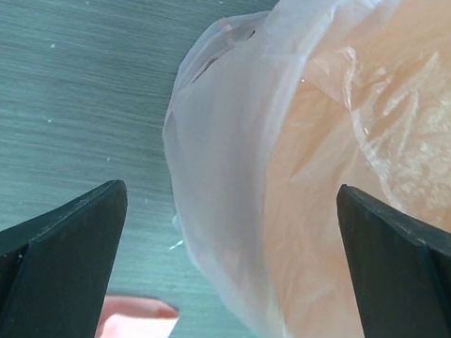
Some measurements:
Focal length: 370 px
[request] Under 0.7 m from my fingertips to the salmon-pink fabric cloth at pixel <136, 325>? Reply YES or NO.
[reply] YES
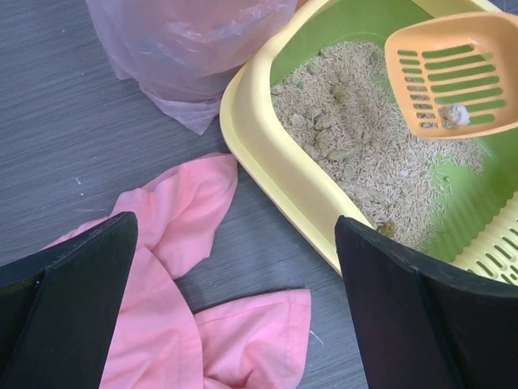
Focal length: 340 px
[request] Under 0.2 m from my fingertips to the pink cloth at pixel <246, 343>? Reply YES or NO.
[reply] NO
